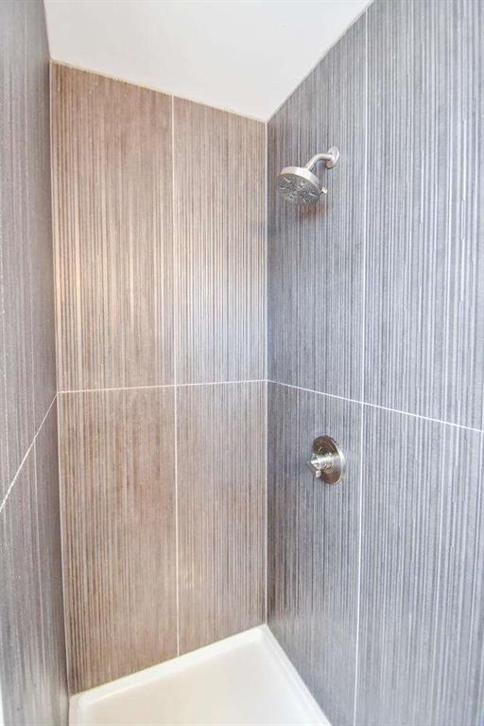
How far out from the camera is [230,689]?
1086 mm

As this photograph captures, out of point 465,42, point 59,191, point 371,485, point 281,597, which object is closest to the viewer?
point 465,42

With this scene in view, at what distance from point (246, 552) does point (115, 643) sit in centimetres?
50

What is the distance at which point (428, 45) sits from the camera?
628mm

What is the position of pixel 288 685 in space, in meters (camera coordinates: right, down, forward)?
(0.15, 1.05, 1.07)

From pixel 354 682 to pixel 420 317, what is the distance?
0.93 metres

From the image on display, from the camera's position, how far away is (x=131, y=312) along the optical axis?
105 cm

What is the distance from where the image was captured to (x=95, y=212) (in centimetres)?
100

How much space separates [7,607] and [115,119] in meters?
1.21

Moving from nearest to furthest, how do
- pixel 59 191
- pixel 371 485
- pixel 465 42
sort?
1. pixel 465 42
2. pixel 371 485
3. pixel 59 191

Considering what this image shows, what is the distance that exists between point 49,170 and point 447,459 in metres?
1.18

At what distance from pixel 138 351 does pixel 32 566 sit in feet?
2.18

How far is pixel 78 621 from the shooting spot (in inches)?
40.1

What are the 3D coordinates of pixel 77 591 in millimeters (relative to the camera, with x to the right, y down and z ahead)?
(-501, 698, 1014)

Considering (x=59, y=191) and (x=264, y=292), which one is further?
(x=264, y=292)

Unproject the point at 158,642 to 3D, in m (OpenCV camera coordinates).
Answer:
(-0.28, 0.95, 1.12)

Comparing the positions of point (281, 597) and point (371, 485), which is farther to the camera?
point (281, 597)

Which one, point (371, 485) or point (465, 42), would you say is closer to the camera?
point (465, 42)

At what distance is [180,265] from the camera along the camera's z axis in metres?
1.11

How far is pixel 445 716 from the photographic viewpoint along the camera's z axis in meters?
0.62

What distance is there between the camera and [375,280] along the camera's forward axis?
76 cm

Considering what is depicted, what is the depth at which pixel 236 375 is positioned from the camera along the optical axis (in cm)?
122

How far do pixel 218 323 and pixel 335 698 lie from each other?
1155 mm
